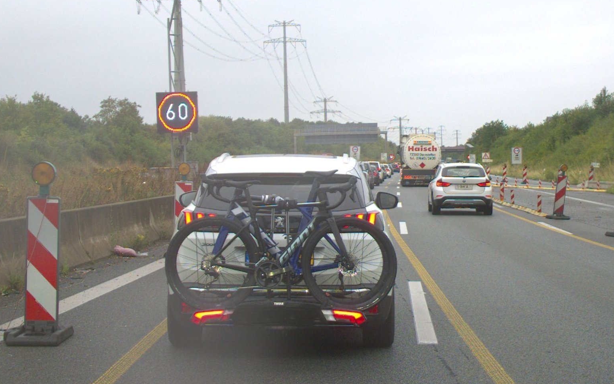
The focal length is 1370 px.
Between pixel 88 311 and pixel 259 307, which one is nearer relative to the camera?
pixel 259 307

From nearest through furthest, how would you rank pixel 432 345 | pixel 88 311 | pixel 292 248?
pixel 292 248
pixel 432 345
pixel 88 311

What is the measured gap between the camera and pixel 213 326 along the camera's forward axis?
376 inches

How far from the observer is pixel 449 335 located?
11.9m

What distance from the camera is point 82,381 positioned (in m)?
9.47

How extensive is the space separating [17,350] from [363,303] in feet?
9.79

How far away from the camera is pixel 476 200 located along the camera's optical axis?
3882 centimetres

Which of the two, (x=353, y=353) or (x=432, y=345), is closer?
(x=353, y=353)

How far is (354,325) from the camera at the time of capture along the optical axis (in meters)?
9.56

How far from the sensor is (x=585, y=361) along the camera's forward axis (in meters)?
10.5

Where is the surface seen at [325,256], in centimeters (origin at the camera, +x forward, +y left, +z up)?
(1022, -14, -48)

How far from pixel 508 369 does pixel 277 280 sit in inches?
76.1

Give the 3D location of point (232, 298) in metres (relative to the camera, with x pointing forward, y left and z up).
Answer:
(9.97, 0.54, -0.77)

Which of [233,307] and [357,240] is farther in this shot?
[357,240]

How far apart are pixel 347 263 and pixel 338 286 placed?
18cm

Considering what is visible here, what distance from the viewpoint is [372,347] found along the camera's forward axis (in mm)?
9602

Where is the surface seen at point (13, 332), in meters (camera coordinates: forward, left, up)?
(11.77, 2.51, -1.19)

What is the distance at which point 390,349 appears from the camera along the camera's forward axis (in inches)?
403

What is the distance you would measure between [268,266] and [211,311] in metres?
0.52

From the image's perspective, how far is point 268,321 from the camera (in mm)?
9538

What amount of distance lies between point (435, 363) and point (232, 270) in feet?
5.74

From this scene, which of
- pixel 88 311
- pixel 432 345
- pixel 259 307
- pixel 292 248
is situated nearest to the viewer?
pixel 259 307

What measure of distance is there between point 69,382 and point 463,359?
3.06 metres
